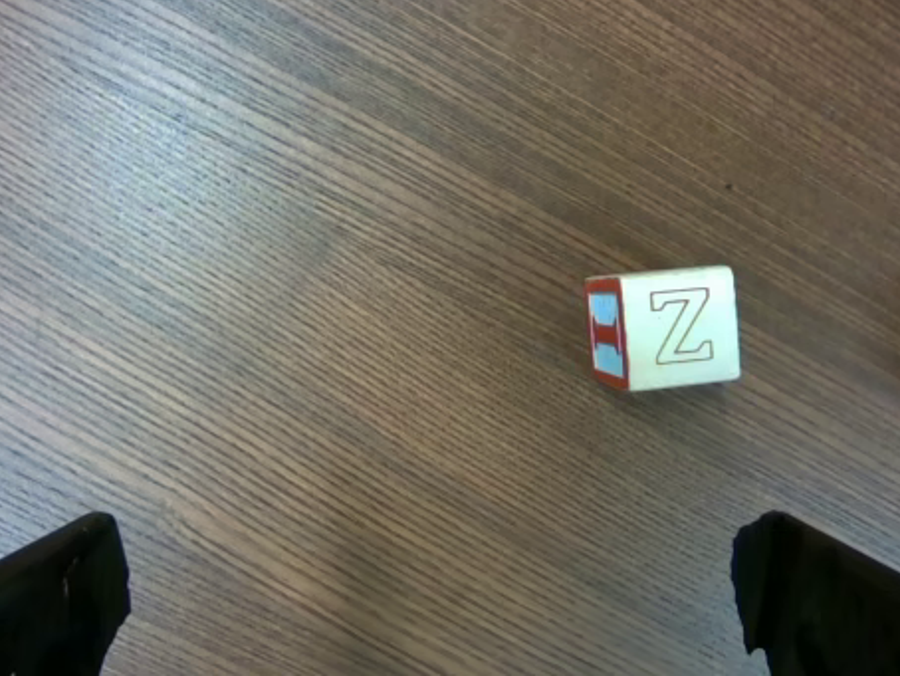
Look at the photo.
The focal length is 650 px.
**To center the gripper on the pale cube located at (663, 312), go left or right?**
right

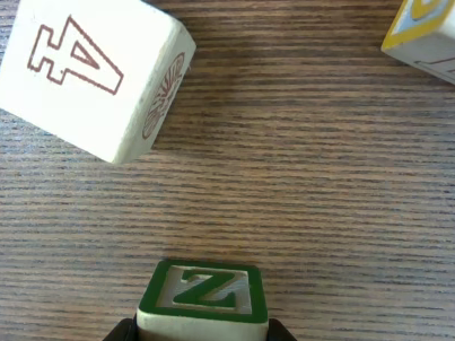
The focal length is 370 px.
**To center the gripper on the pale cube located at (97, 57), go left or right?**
left

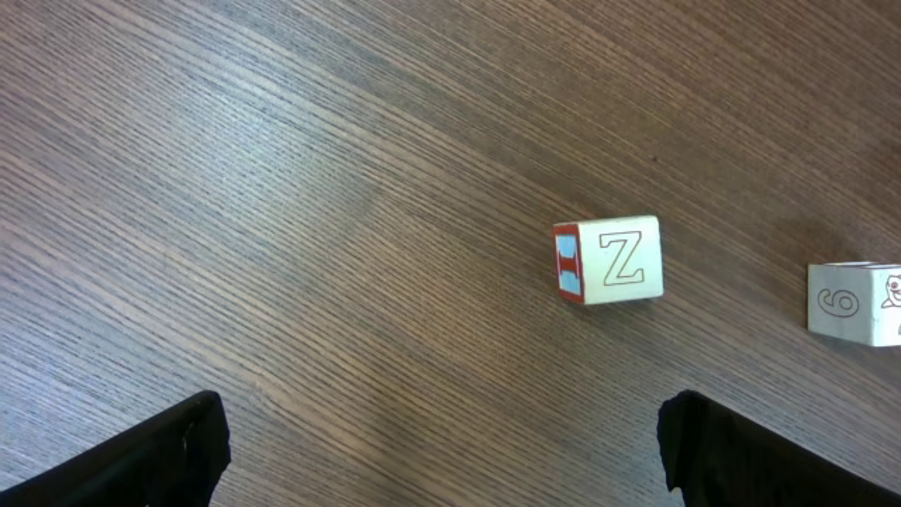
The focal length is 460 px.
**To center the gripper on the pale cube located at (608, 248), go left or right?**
right

